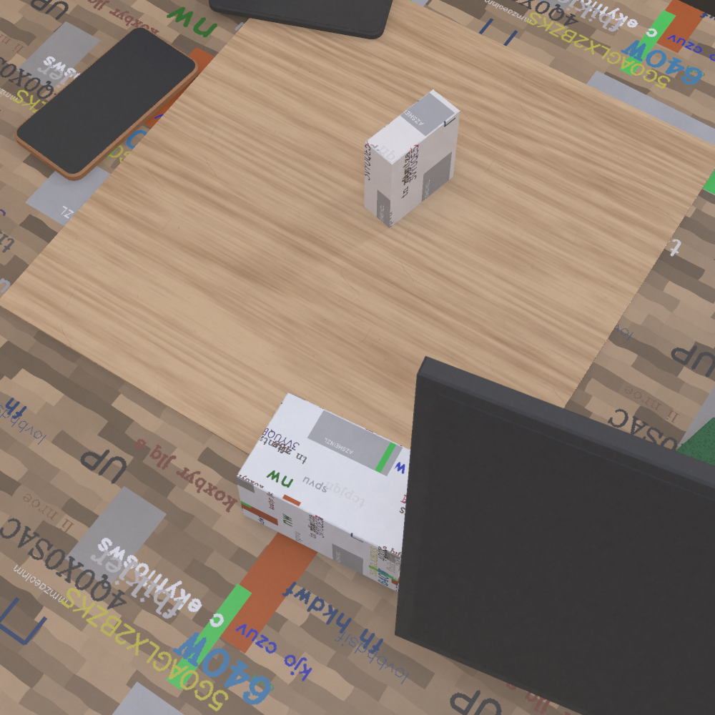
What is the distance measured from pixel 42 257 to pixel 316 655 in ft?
1.22

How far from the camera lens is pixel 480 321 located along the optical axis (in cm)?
99.4

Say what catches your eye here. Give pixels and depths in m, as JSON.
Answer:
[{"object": "phone", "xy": [106, 103], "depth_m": 1.082}]

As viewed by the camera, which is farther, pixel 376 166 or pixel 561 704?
pixel 376 166

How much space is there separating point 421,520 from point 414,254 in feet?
1.51

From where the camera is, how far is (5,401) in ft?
3.17

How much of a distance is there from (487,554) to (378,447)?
291 millimetres

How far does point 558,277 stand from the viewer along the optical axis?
101.2 centimetres

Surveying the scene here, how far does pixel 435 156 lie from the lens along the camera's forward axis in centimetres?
100.6

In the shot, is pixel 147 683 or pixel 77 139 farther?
pixel 77 139

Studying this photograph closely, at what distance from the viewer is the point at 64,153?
3.474ft

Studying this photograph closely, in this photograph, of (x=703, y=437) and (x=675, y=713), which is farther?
(x=703, y=437)

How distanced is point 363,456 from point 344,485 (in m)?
0.02

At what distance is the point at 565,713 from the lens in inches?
33.85

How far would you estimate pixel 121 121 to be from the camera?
107.4 cm

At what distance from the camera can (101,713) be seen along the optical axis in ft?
2.82

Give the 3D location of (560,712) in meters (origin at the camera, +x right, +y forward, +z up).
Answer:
(0.130, 0.860, -0.226)

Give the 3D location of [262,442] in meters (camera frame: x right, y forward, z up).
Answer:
(-0.062, 0.875, -0.055)
